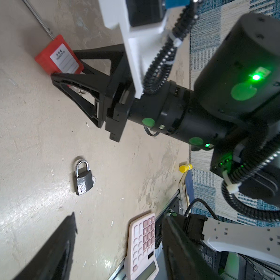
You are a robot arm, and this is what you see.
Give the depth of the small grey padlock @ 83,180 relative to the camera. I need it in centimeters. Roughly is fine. About 25 cm from the camera.
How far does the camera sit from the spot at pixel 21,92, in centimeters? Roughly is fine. 17 cm or so.
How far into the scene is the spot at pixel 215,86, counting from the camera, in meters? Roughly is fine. Depth: 0.14 m.
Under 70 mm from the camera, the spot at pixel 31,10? no
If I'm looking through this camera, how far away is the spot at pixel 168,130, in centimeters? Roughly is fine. The depth is 19 cm.
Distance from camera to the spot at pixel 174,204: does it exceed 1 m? no
